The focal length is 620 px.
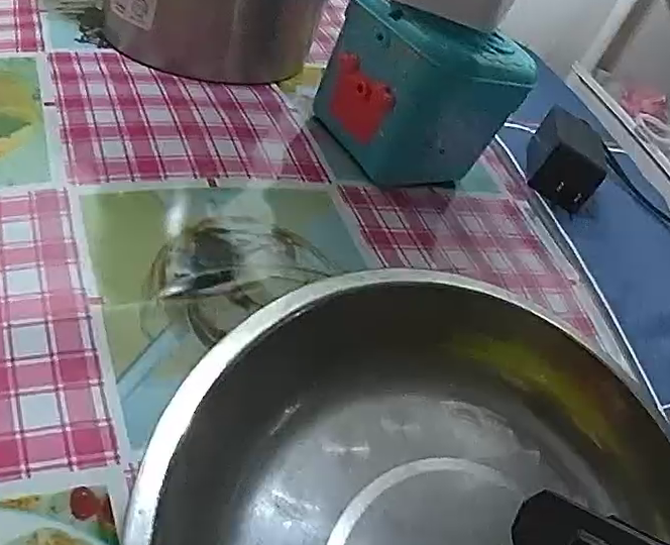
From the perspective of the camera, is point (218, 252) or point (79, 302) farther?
point (218, 252)

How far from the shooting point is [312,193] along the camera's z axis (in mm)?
288

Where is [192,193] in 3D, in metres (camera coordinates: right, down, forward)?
(-0.059, -0.035, 0.259)

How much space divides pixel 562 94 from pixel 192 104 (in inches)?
14.83

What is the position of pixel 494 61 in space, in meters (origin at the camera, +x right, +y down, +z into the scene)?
(0.075, -0.100, 0.269)

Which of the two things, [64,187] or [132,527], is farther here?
[64,187]

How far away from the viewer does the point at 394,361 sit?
8.84 inches

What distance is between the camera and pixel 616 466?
0.776 ft

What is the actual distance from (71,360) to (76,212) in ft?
0.233

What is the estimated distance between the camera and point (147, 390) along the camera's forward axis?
0.624ft

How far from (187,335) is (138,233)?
0.051 metres

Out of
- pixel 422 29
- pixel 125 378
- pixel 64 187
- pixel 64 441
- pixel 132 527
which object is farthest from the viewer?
pixel 422 29

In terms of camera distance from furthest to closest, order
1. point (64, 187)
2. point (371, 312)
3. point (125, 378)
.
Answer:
point (64, 187)
point (371, 312)
point (125, 378)

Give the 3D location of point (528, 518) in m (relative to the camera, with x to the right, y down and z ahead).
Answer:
(0.050, 0.057, 0.139)

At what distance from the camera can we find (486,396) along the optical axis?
9.46 inches

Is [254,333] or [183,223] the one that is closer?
[254,333]

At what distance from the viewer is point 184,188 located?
259 mm

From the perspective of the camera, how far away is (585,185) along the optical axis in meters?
0.365

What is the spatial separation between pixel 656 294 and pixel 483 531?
242 mm

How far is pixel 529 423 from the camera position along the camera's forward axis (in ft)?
0.791

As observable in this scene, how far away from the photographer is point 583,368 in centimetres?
24.1

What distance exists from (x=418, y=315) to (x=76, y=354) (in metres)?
0.121

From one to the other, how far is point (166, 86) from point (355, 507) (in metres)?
0.233
